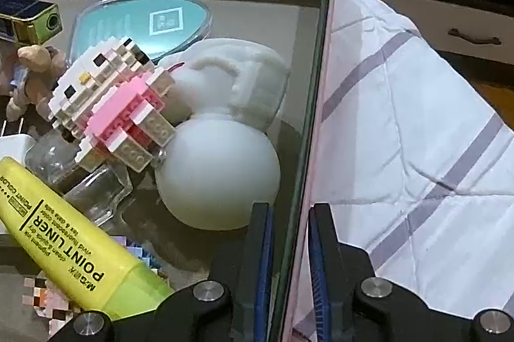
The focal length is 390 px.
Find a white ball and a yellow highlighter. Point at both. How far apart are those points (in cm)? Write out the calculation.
White ball: at (220, 166), depth ≈ 12.0 cm
Yellow highlighter: at (93, 271), depth ≈ 10.3 cm
Offset in the image plane ≈ 5.0 cm
Depth offset = 12.0 - 10.3 = 1.7 cm
Straight-line distance = √(offset in the image plane² + depth offset²) = √(5.0² + 1.7²) = 5.3 cm
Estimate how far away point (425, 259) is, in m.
0.141
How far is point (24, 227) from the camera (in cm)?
10.8
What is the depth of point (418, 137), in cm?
16.9
